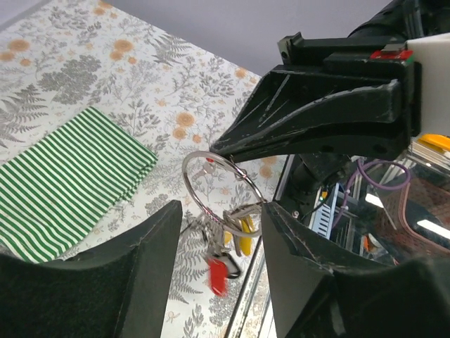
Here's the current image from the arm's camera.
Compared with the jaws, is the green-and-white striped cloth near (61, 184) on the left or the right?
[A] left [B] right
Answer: A
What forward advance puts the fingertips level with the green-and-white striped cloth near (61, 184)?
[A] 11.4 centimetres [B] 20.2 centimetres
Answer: B
